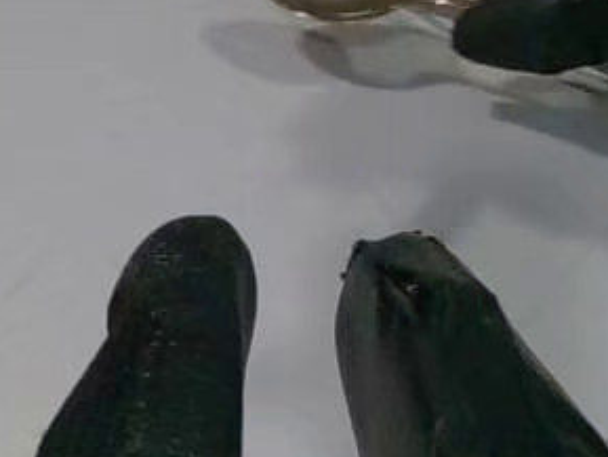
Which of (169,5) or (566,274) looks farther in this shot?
(169,5)

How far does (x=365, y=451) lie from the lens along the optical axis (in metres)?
0.088

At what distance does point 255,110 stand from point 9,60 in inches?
4.37

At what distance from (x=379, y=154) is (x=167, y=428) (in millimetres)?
229

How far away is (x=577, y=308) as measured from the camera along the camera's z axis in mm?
238

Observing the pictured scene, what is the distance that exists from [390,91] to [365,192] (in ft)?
0.173

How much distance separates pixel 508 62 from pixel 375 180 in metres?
0.055

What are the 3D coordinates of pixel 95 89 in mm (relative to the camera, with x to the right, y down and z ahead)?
(-80, -53, 321)

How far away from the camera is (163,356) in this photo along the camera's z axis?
0.070 metres

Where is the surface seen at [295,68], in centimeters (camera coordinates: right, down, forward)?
(-0.3, -6.0, 32.3)

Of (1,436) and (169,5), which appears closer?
(1,436)

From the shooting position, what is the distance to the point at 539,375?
0.074 metres

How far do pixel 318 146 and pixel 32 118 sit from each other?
108mm

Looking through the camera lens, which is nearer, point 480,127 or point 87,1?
point 480,127

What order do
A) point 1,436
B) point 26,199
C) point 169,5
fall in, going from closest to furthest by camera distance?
point 1,436, point 26,199, point 169,5

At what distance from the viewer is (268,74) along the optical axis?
0.320 metres

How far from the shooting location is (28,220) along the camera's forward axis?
0.891ft

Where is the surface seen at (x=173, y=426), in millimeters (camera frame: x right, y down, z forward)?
(-10, 15, 64)

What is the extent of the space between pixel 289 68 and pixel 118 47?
72 mm

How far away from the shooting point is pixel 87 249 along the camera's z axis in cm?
26.0

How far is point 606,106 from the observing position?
29.7 centimetres

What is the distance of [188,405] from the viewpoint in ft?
0.215

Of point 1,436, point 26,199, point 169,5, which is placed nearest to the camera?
point 1,436
